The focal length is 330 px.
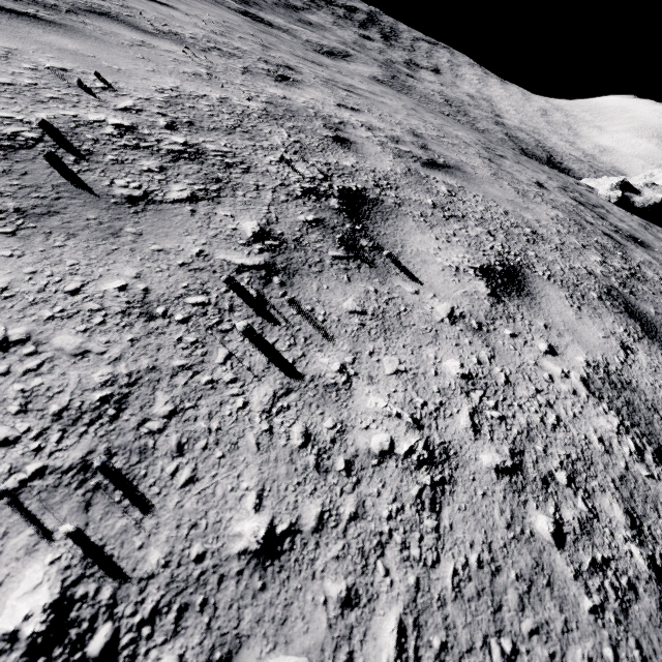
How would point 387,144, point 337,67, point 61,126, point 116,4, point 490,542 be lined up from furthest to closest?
1. point 337,67
2. point 116,4
3. point 387,144
4. point 61,126
5. point 490,542

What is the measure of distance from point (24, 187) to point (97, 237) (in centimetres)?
35

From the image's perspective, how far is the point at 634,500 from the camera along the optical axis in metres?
1.08

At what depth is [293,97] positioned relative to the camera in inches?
152

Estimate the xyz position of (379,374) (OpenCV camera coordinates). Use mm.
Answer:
(161, 147, 1106)

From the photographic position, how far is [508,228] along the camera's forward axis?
2.89m

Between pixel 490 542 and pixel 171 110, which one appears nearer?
pixel 490 542

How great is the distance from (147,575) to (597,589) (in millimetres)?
1034

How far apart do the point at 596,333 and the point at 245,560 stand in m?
2.16

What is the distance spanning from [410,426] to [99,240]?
118 centimetres

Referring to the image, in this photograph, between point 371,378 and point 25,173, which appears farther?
point 25,173

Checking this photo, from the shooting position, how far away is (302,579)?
644 mm

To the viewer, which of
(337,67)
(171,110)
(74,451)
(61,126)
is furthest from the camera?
(337,67)

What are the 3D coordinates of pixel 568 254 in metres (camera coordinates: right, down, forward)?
(2.10, -0.67, 2.93)

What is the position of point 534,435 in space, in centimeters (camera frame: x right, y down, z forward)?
(70, 36, 114)

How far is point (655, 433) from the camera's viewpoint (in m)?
1.38

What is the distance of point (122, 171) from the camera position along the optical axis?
1450 millimetres

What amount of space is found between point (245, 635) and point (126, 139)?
2.05 meters

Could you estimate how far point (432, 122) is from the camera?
8.27 meters

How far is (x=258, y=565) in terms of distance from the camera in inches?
25.1

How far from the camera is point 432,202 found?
8.87 feet

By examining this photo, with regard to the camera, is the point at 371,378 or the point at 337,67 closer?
the point at 371,378

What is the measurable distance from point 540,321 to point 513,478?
3.65 feet
